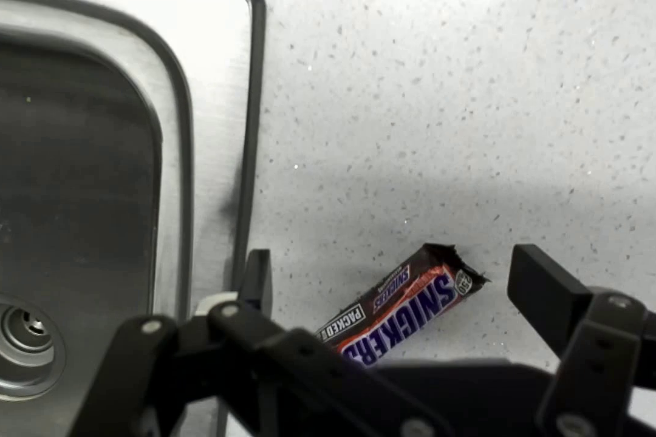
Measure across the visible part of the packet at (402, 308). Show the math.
Physical span ≈ 3.2 cm
Edge pixels: (381, 281), (419, 329)
Span in pixels = √((419 - 381)² + (329 - 281)²) = 61 px
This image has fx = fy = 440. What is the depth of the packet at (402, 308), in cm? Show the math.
Depth = focal length · physical span / span in pixels = 440 · 3.2 / 61 = 23.1 cm
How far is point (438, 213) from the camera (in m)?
0.24
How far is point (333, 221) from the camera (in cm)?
23.9
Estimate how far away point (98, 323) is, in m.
0.41
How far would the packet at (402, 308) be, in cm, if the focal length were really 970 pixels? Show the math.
Depth = focal length · physical span / span in pixels = 970 · 3.2 / 61 = 50.9 cm
